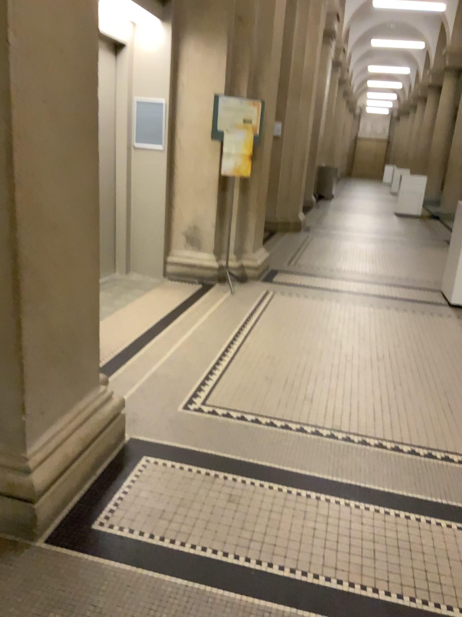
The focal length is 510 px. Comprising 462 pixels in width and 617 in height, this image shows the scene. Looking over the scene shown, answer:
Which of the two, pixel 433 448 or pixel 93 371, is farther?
pixel 433 448

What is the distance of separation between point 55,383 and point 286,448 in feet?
3.77

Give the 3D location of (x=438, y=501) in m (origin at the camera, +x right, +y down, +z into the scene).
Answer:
(0.87, 0.82, 2.18)

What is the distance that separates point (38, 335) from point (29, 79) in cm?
83

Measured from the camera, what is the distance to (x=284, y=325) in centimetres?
420

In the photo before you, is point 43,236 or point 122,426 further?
point 122,426

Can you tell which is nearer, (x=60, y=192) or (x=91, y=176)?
(x=60, y=192)

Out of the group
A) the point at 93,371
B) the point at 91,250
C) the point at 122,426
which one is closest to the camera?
the point at 91,250

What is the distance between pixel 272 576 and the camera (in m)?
1.73

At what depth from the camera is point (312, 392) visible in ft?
10.1

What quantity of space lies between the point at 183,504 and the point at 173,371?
1250 mm

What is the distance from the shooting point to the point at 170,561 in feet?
5.78

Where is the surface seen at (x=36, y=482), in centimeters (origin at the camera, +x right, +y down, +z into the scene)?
(-69, 62, 181)

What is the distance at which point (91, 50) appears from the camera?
6.14 feet

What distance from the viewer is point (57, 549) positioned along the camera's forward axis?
5.85ft

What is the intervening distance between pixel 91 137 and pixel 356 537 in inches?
71.8

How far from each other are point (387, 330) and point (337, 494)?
7.61ft

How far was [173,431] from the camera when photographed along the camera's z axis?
8.43 feet

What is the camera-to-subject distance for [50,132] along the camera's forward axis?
171cm

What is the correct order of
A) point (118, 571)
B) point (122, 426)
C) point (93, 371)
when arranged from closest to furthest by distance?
point (118, 571) → point (93, 371) → point (122, 426)

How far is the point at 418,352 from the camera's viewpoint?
12.6ft

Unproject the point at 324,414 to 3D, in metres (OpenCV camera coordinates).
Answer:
(0.51, 0.60, 2.85)

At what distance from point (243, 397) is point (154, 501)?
3.33ft
